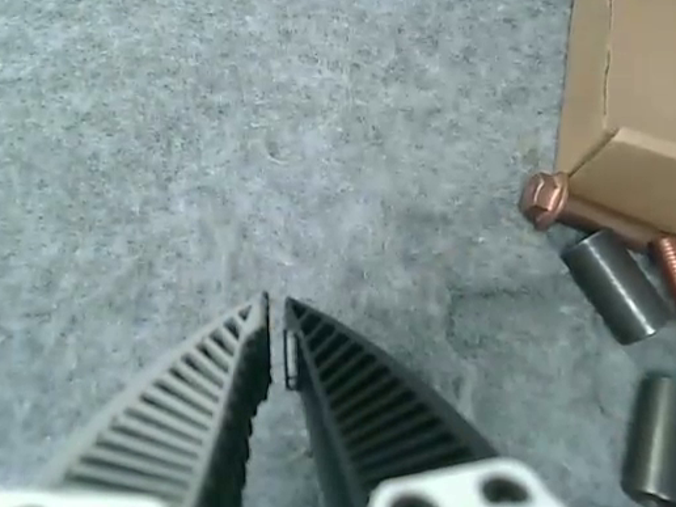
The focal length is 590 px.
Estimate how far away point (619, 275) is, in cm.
18.5
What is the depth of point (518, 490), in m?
0.08
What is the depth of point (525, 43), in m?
0.24
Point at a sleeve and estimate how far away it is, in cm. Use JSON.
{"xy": [613, 287], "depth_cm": 18.4}
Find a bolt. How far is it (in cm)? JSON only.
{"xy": [600, 215], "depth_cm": 19.8}
